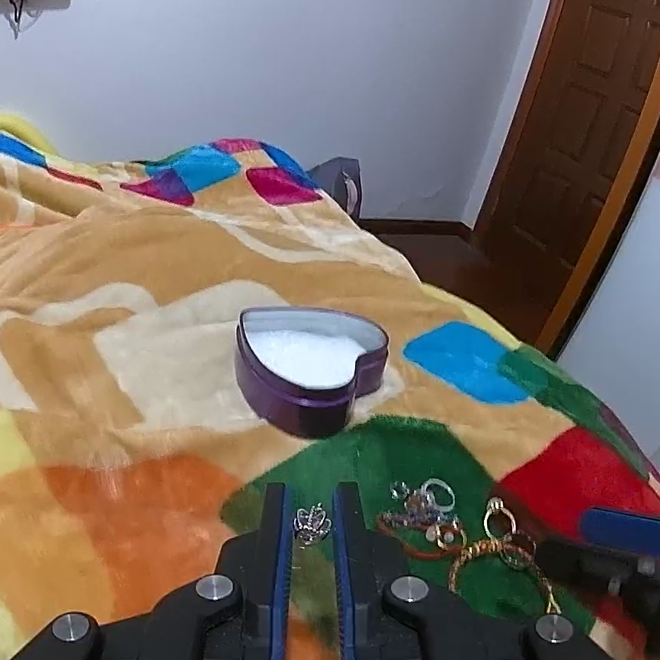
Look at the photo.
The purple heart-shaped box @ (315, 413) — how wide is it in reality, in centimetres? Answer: About 9.5 centimetres across.
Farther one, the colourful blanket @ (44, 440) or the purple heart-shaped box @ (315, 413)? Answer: The purple heart-shaped box is more distant.
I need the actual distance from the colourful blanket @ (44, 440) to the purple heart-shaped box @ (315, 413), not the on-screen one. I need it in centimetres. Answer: The distance is about 14.3 centimetres.
